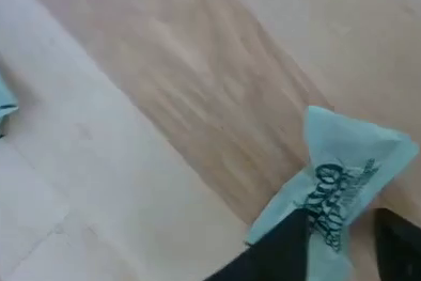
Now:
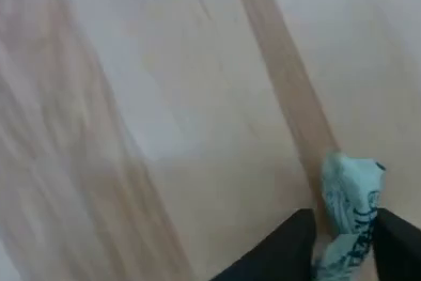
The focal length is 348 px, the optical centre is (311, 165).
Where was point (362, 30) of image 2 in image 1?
out of view
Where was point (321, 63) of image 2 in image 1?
out of view
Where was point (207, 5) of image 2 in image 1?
out of view
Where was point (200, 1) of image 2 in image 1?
out of view
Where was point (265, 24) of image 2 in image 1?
out of view
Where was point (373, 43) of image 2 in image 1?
out of view
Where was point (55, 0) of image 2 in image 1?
out of view
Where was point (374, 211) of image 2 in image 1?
on the gripper
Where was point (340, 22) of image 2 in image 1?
out of view
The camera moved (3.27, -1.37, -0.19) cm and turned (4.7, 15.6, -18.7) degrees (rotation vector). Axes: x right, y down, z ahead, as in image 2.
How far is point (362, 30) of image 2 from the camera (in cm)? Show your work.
In image 1: out of view, so can't triangulate
Estimated depth ≈ 10.3 cm
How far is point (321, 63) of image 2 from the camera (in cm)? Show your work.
In image 1: out of view, so can't triangulate
Estimated depth ≈ 10.3 cm
